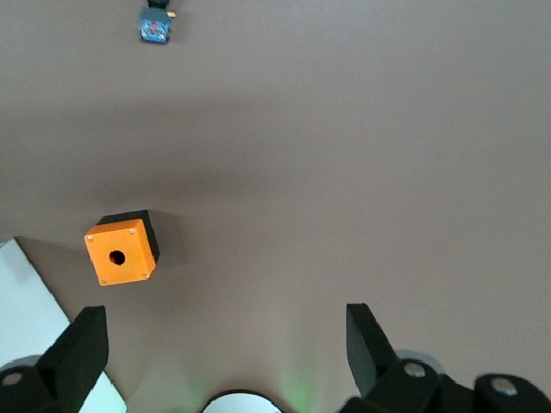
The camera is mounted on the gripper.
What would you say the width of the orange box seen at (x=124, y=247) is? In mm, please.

Around 91 mm, I'd say.

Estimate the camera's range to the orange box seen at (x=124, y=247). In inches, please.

It's roughly 21.4 in from the lens.

